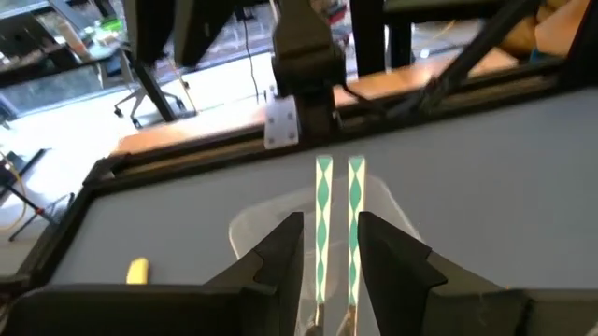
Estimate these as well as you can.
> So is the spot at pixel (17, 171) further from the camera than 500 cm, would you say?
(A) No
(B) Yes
A
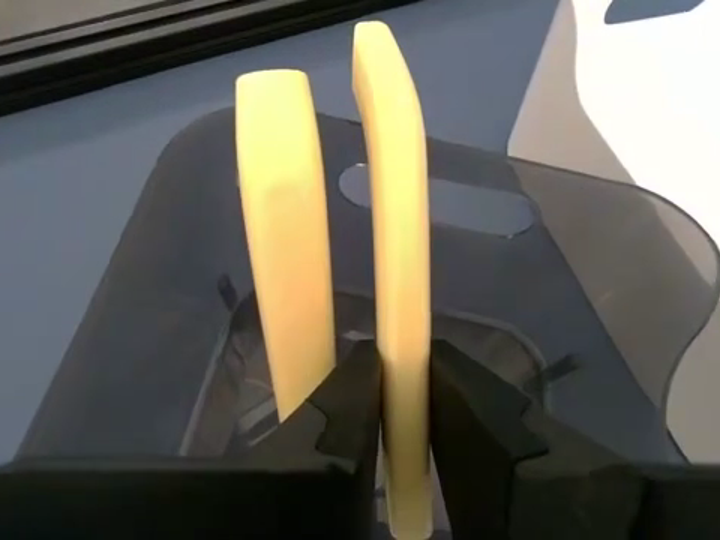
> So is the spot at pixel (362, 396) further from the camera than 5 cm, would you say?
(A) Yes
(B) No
A
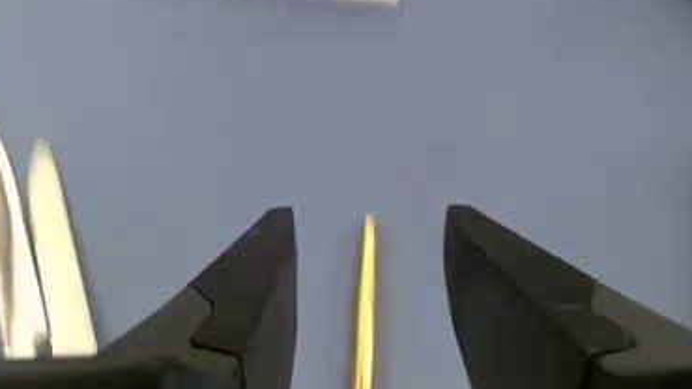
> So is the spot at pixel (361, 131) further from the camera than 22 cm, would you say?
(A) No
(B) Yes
B
